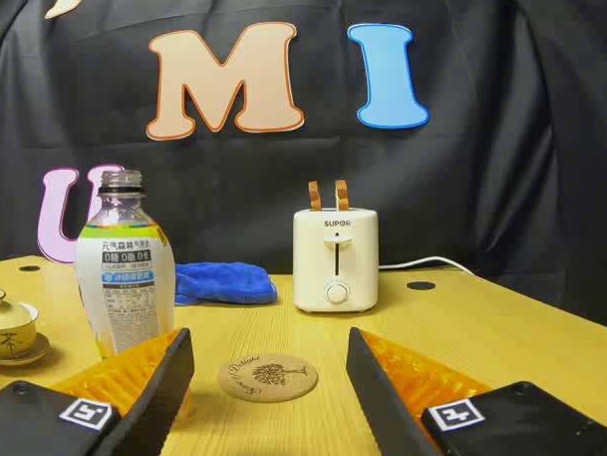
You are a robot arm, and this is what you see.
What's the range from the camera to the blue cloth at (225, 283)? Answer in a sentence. The z-distance from the camera to the blue cloth at (225, 283) is 560 mm.
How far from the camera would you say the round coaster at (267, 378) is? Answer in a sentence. From the lens, the round coaster at (267, 378) is about 276 mm away.
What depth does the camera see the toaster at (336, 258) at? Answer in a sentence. By my estimate, the toaster at (336, 258) is 448 mm from the camera.
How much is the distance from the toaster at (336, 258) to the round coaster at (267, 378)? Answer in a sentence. Measured point to point, the toaster at (336, 258) and the round coaster at (267, 378) are 221 mm apart.
